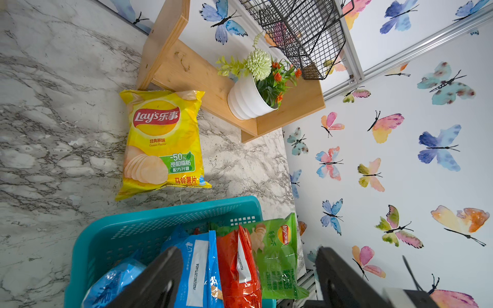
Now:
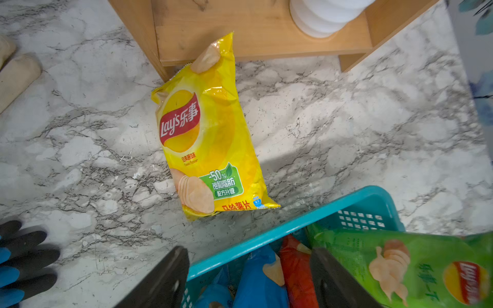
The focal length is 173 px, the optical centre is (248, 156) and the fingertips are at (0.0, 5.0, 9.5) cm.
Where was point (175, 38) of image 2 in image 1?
[166, 73]
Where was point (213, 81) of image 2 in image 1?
[191, 107]
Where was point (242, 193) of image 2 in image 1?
[194, 171]
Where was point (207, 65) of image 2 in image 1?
[189, 98]
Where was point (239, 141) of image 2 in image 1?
[197, 143]
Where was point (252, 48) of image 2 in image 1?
[206, 104]
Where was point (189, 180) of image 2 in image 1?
[146, 158]
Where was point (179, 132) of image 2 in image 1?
[155, 123]
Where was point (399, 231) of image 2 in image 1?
[262, 220]
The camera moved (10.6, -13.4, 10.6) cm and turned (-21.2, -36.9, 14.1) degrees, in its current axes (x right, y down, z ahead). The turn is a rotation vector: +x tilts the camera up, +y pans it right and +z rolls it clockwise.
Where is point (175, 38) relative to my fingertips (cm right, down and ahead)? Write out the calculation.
In image 1: (166, 73)
Lens distortion: small
Corrected for the turn = (166, 73) rotated by (21.2, 36.9, -14.1) degrees = (250, 5)
Disparity in x = 250 - 175 = 75 px
Pixels from centre = 250 - 248 = 2 px
Depth = (focal length × move right - pixels from centre × move ahead) / disparity = (173 × 10.6 - 2 × 10.6) / 75 = (1833.8 - 21.2) / 75 = 1812.6 / 75 = 24.2 cm
Right of the camera ≈ -10.2 cm
Down from the camera ≈ -15.6 cm
Offset = (right, down, depth) - fingertips = (-10.2, -15.6, 24.2) - (0.0, 5.0, 9.5) = (-10.2, -20.6, 14.7) cm
Between the fingers? no
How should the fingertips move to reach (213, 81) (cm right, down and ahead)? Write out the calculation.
In image 1: (191, 107)
Lens distortion: small
Corrected for the turn = (191, 107) rotated by (21.2, 36.9, -14.1) degrees = (285, 31)
Disparity in x = 285 - 213 = 72 px
Pixels from centre = 285 - 248 = 37 px
Depth = (focal length × move right - pixels from centre × move ahead) / disparity = (173 × 10.6 - 37 × 10.6) / 72 = (1833.8 - 392.2) / 72 = 1441.6 / 72 = 20.0 cm
Right of the camera ≈ -4.1 cm
Down from the camera ≈ -8.2 cm
Offset = (right, down, depth) - fingertips = (-4.1, -8.2, 20.0) - (0.0, 5.0, 9.5) = (-4.1, -13.2, 10.5) cm
Between the fingers? no
